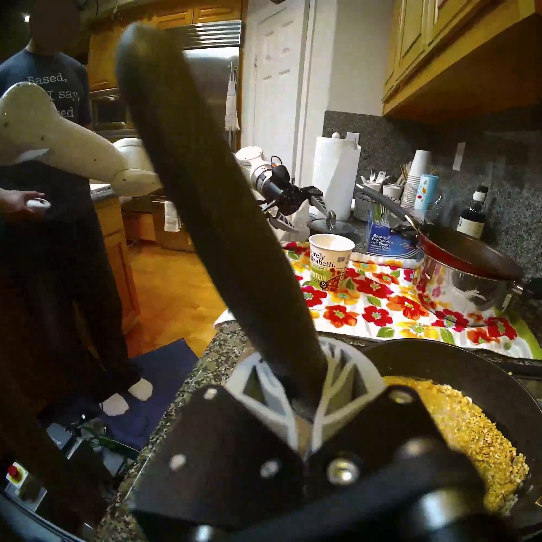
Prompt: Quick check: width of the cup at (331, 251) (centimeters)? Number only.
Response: 7.3

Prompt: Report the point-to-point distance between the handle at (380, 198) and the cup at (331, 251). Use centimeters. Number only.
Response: 20.1

